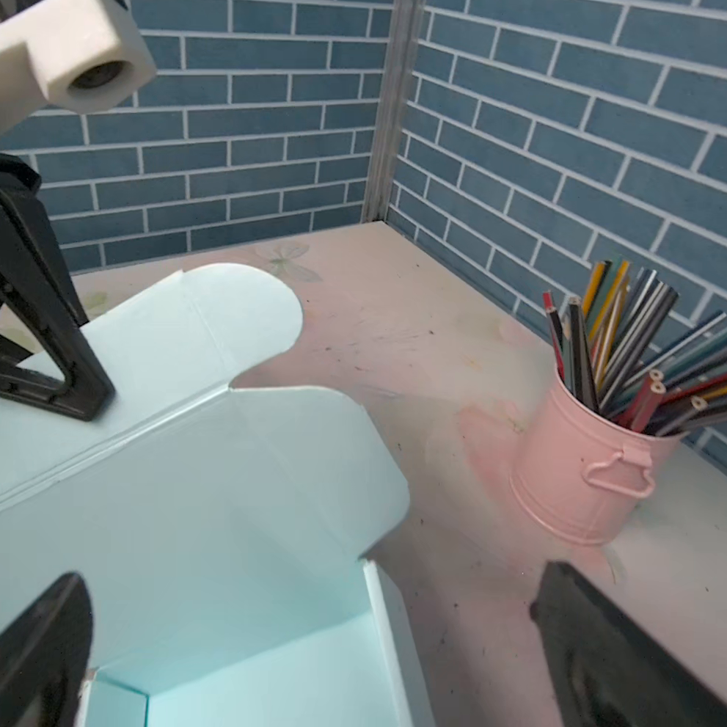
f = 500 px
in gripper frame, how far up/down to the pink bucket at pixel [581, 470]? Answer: Down: 17.5 cm
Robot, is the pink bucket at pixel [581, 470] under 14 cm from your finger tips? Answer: No
